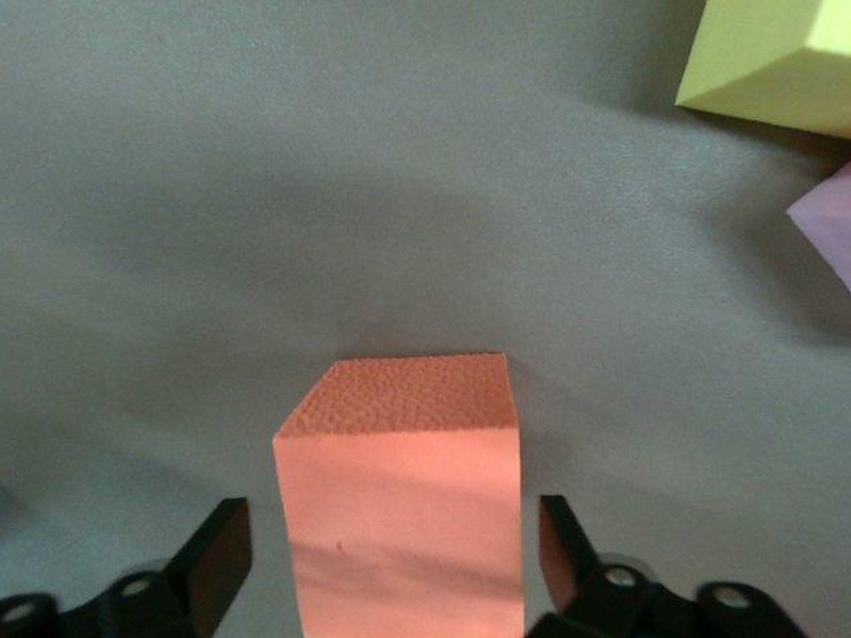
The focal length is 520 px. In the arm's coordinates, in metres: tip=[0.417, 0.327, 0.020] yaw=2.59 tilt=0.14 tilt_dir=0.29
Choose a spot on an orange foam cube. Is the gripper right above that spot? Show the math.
Orange foam cube: pixel (399, 505)
Where the gripper would land: (394, 508)
Error right in the picture ≈ 0.008 m
Error up in the picture ≈ 0.026 m
Picture right, in the arm's axes = (cos(yaw), sin(yaw)) = (cos(2.59), sin(2.59)) = (-0.852, 0.524)
Picture up, in the arm's axes = (-sin(yaw), cos(yaw)) = (-0.524, -0.852)
Move = error right × picture right + error up × picture up = 0.008 × (-0.852, 0.524) + 0.026 × (-0.524, -0.852) = (-0.020, -0.018) m
Target = tip + move = (0.417, 0.327) + (-0.020, -0.018) = (0.397, 0.309) m
Distance to move = √((-0.020)² + (-0.018)²) = 0.027 m
Lined up (within 0.02 m)? 0.027 ≥ 0.02, so no
